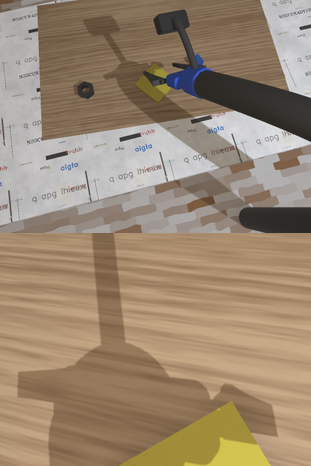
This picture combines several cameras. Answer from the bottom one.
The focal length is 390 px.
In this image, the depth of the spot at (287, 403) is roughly 21.4 cm.
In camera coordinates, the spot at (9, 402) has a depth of 26.1 cm.
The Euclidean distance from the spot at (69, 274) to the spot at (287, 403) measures 17.2 cm.
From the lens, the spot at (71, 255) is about 28.6 cm away.
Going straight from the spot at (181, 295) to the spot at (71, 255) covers 9.3 cm.
